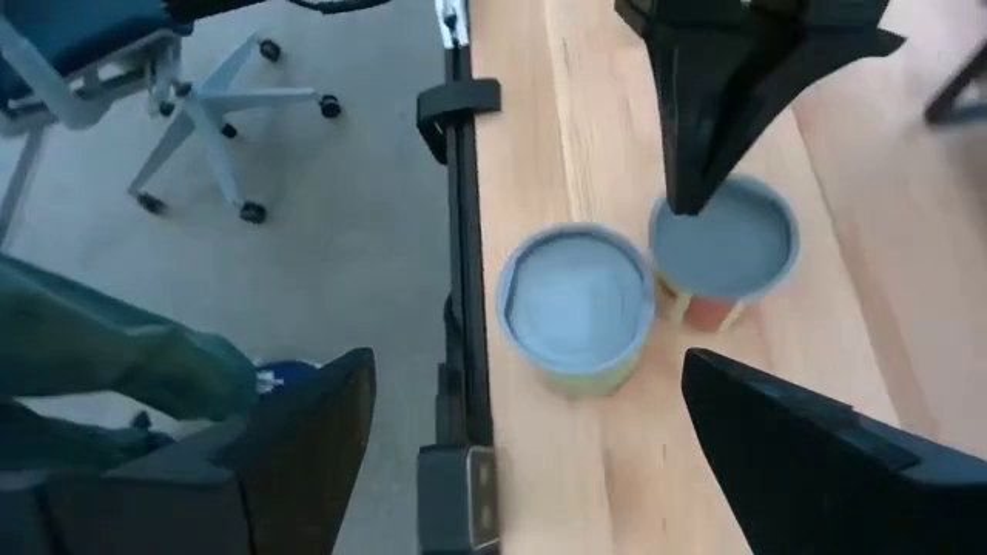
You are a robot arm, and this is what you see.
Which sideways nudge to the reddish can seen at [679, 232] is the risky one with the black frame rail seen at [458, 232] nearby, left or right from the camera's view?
left
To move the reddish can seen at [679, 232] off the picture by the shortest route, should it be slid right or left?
right
